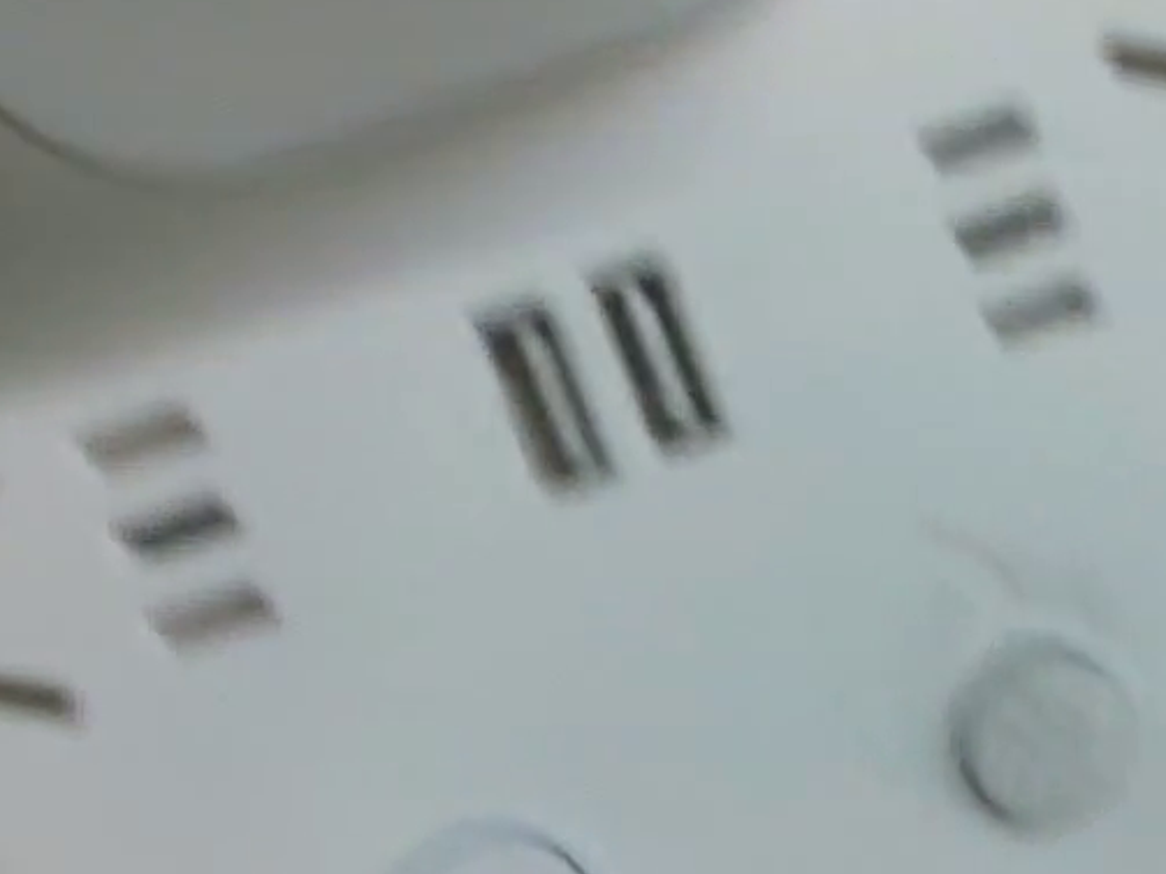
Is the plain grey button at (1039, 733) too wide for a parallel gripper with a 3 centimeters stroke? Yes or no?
No.
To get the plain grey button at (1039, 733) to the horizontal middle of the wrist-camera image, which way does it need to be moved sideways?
Left.
